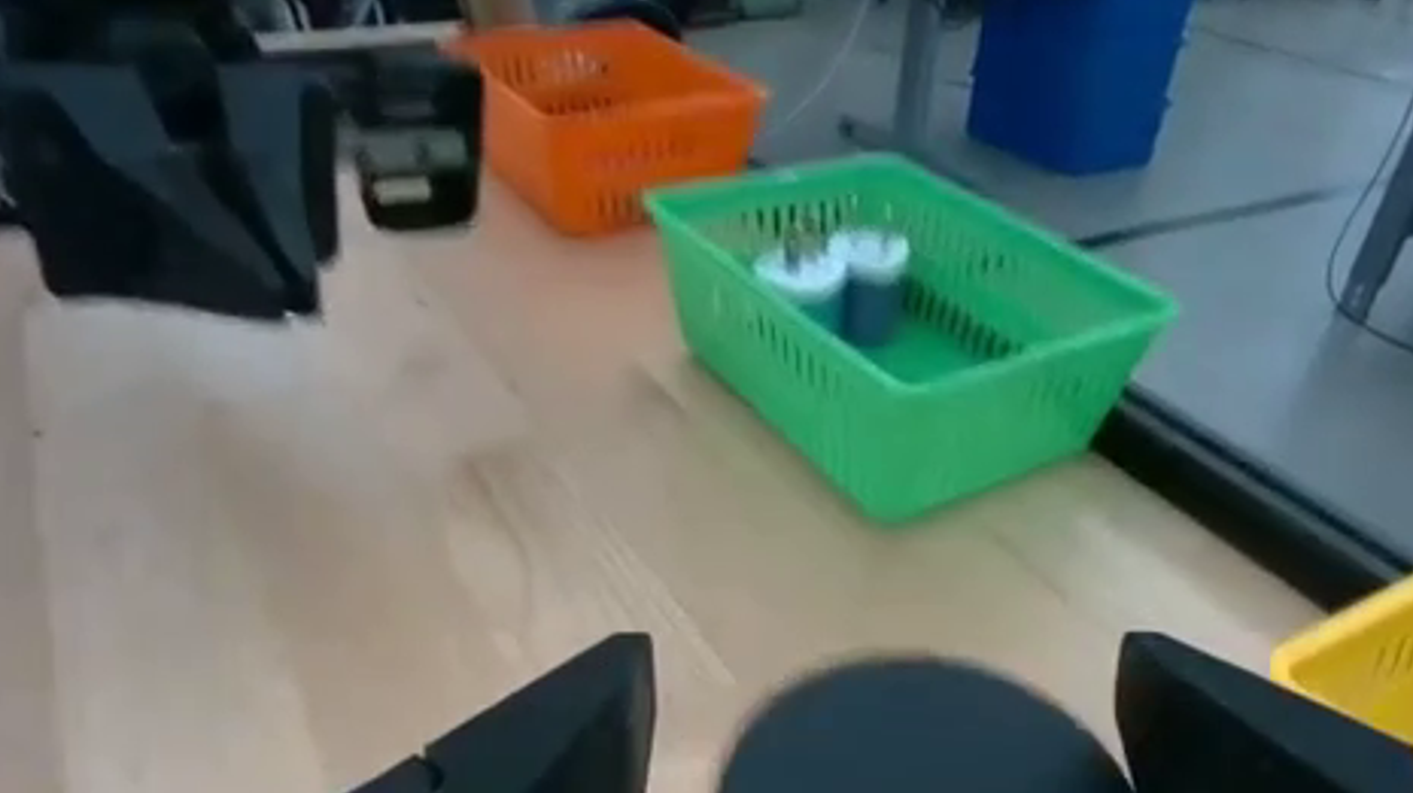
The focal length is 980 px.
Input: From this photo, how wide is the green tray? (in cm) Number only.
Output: 17.1
